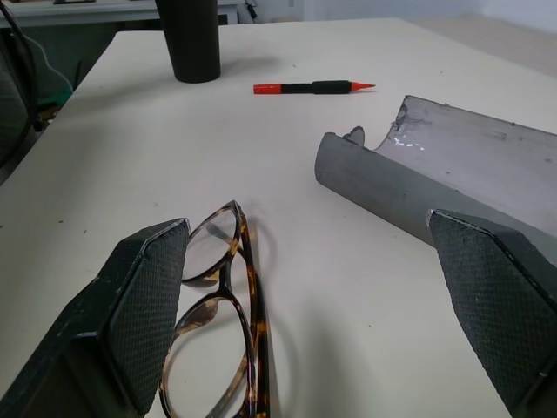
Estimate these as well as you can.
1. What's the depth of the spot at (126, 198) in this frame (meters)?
0.240 meters.
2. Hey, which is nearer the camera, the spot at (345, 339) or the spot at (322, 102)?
The spot at (345, 339).
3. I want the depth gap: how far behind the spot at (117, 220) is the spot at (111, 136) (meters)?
0.095 meters.
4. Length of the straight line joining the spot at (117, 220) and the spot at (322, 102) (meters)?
0.244 meters.
